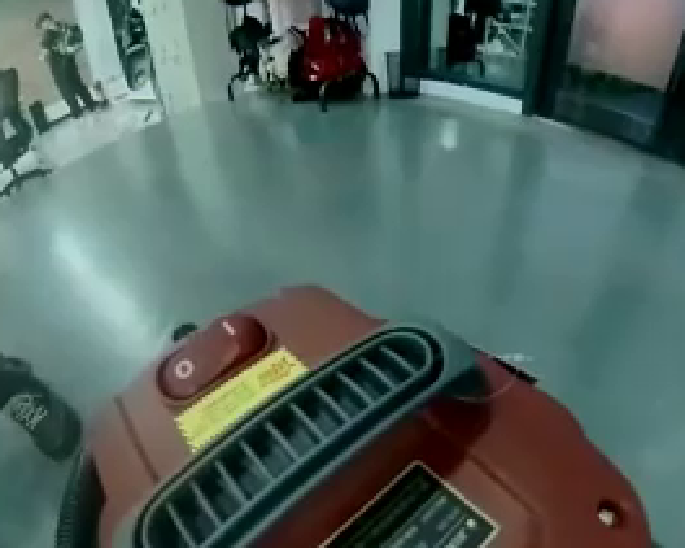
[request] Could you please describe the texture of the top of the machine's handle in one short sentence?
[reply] It has a row of raised ridges running across it.
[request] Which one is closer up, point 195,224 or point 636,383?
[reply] Point 636,383
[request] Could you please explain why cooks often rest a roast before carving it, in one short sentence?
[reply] Resting helps the meat hold on to its juices when it is cut.
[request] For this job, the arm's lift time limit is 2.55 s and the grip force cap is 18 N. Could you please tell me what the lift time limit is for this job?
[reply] The lift time limit is 2.55 s.
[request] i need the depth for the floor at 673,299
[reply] 2.4 ft
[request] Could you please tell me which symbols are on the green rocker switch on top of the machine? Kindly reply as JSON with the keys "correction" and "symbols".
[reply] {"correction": "The rocker switch is red, not green.", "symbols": ["O", "I"]}
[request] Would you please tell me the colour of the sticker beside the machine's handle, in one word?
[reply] Yellow
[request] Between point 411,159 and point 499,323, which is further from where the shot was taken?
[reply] Point 411,159
